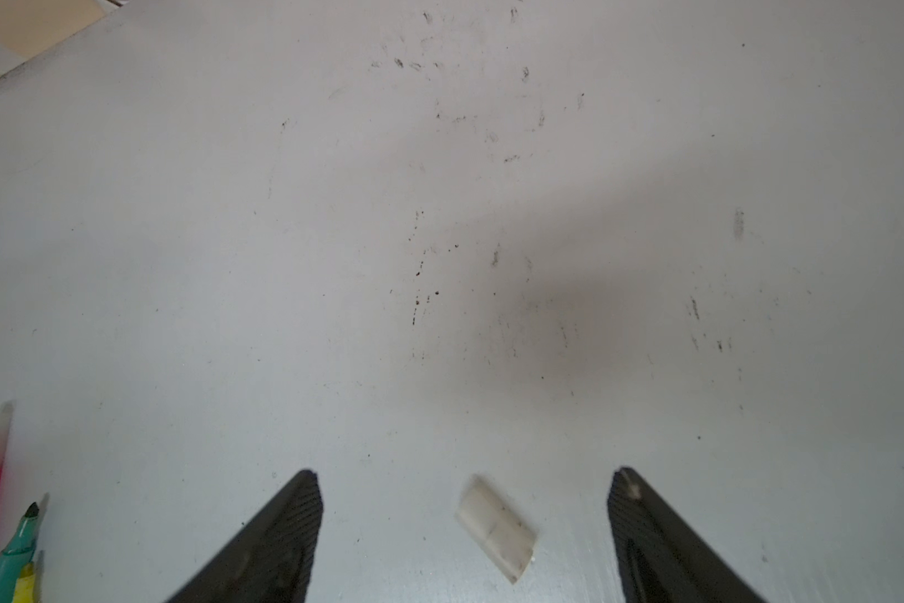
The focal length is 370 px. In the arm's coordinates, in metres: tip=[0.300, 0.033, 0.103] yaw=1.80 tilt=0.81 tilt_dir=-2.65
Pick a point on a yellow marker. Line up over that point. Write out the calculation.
Yellow marker: at (24, 587)
Going straight down, the gripper lands at: (510, 450)
Error right in the image ~ -0.305 m
Error up in the image ~ -0.079 m
Image right, in the arm's axes = (cos(yaw), sin(yaw)) = (cos(1.80), sin(1.80)) = (-0.227, 0.974)
Image up, in the arm's axes = (-sin(yaw), cos(yaw)) = (-0.974, -0.227)
Move = error right * image right + error up * image up = -0.305 * (-0.227, 0.974) + (-0.079) * (-0.974, -0.227) = (0.146, -0.279) m
Target = tip + move = (0.300, 0.033) + (0.146, -0.279) = (0.446, -0.246) m
Length of the move = sqrt(0.146**2 + (-0.279)**2) = 0.315 m
Already lined up (within 0.02 m)? 0.315 >= 0.02, so no
